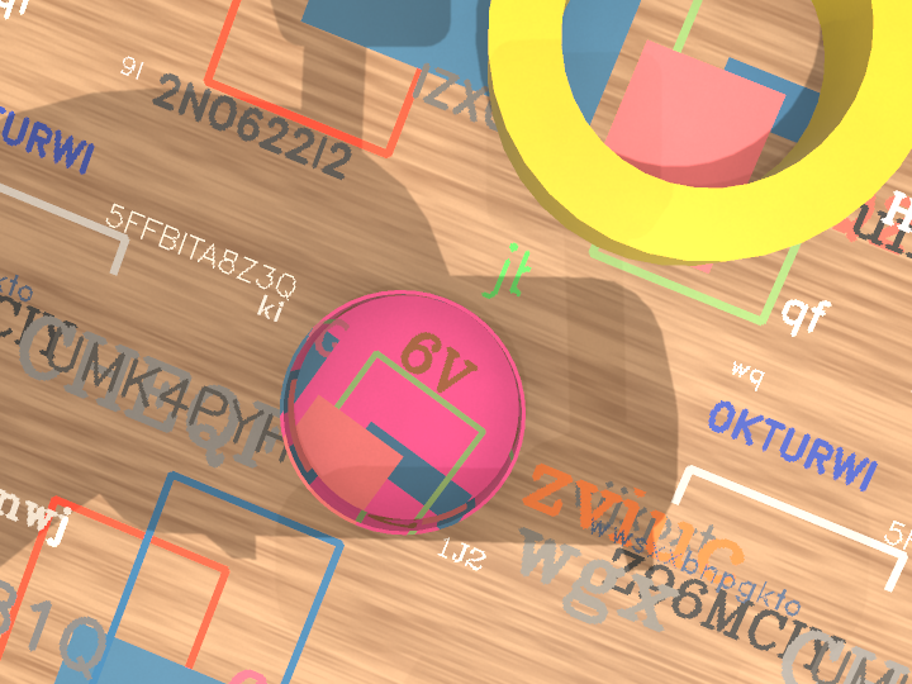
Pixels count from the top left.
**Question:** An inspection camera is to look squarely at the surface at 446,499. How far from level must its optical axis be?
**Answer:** 90°

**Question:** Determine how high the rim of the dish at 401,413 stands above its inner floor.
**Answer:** 1 cm

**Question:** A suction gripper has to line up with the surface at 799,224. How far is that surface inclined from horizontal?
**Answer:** 0°

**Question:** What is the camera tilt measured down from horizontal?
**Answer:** 86°

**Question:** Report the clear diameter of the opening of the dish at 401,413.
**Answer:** 7 cm

